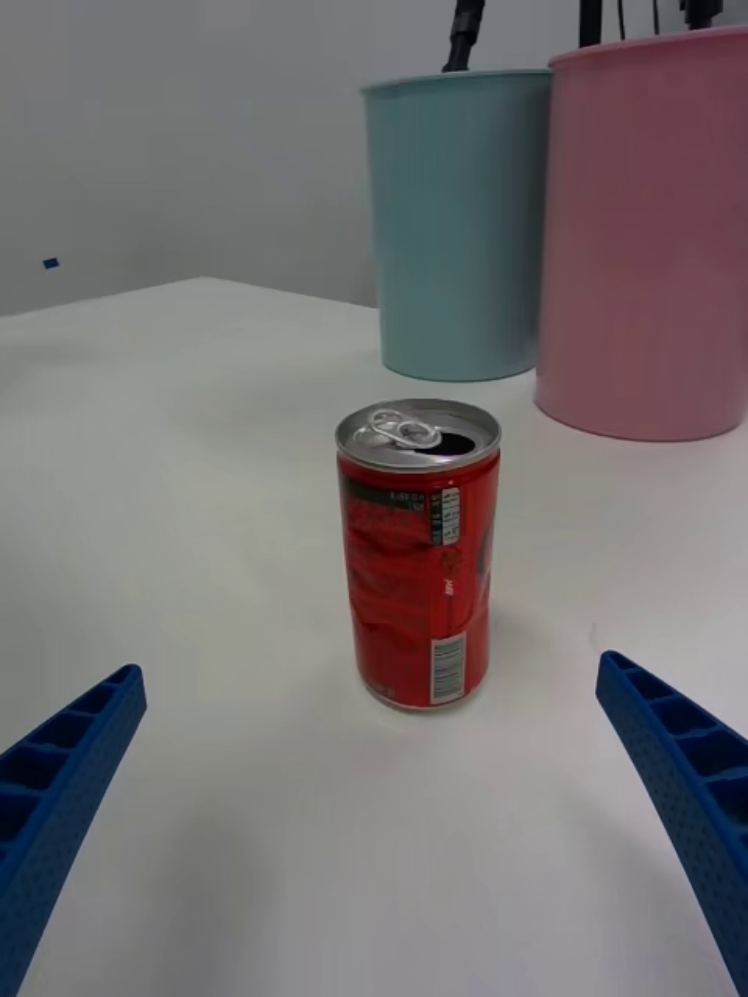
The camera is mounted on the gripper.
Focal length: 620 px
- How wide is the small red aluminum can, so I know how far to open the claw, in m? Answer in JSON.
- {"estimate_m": 0.048}
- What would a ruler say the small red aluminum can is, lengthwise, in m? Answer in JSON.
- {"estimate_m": 0.110}
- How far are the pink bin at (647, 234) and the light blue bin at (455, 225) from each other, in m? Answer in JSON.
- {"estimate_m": 0.159}
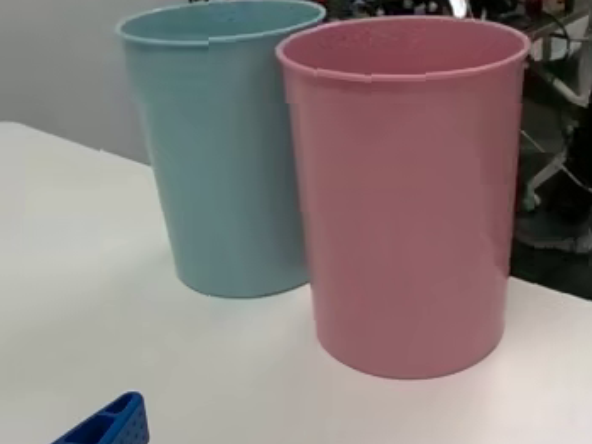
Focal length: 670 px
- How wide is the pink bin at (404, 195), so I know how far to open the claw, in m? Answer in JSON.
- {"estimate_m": 0.143}
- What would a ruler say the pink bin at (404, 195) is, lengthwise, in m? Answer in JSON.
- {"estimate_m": 0.264}
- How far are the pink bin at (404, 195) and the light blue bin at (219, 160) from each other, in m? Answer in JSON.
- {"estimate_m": 0.178}
